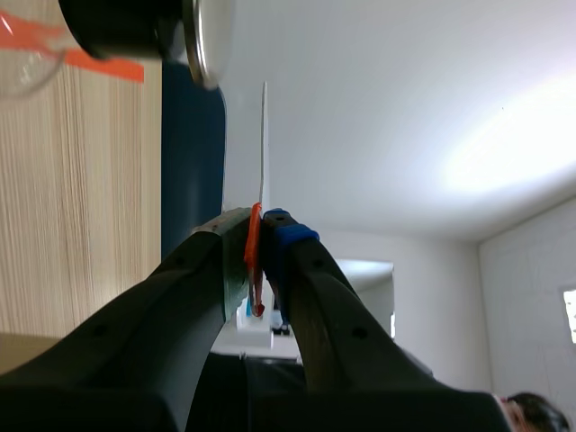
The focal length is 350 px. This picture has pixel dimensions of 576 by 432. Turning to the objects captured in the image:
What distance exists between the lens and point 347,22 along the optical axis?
106.9 centimetres

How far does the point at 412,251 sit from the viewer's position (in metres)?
2.872

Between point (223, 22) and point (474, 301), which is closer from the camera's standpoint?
point (223, 22)

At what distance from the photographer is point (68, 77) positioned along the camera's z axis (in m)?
0.278

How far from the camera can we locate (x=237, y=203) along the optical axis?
2.582m

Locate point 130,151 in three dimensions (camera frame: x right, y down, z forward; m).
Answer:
(-0.187, -0.072, 0.404)

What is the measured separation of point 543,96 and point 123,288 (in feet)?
5.067

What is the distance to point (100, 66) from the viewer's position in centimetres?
32.1

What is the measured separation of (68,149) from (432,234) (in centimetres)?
282.1

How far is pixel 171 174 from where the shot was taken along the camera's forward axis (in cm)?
55.4

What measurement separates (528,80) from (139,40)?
4.928 ft

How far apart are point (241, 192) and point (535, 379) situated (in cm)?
219.8

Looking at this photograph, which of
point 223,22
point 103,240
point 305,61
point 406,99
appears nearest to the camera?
point 223,22

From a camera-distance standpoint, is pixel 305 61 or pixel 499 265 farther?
pixel 499 265

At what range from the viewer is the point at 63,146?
280 millimetres

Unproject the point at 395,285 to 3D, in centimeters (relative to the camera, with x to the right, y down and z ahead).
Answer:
(80.7, 56.7, 278.0)

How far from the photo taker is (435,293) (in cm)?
276.6
